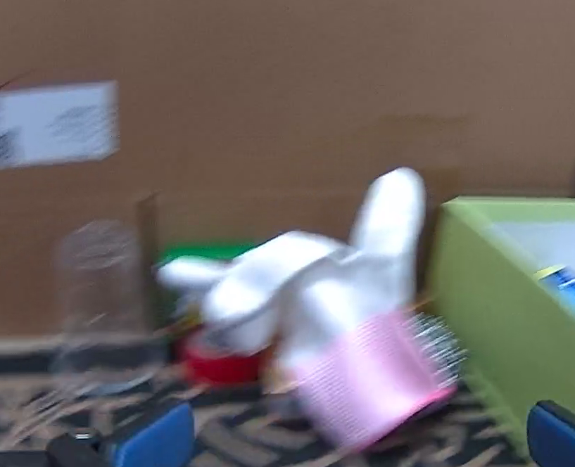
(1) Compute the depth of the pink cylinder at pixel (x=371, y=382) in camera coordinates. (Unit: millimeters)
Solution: Looks like 245 mm.
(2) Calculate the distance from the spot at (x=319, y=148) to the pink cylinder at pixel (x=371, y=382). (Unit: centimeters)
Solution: Looks like 14.7 cm.
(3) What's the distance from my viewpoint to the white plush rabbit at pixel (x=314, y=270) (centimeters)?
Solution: That's 25.6 cm.
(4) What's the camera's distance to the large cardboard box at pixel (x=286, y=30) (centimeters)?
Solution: Maybe 28.2 cm.
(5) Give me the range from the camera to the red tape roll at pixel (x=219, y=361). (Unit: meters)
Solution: Approximately 0.287 m.
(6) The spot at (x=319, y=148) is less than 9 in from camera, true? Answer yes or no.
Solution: No
